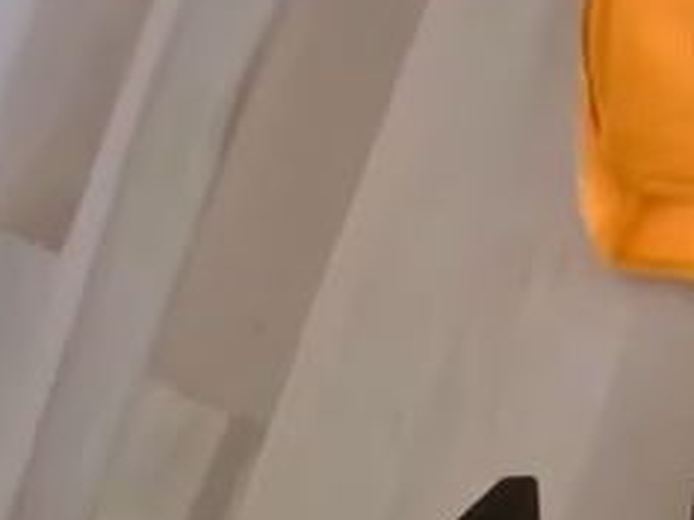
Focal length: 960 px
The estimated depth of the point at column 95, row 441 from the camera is 319 millimeters.
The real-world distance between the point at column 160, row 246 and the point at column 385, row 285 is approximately 79 millimeters.
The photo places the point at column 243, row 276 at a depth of 306 millimeters.
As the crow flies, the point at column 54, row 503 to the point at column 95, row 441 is 25 millimeters.
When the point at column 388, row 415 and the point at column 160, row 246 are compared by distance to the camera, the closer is the point at column 388, row 415.
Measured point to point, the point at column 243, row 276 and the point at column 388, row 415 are 65 millimeters apart.
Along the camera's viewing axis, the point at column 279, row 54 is 313 millimeters out.
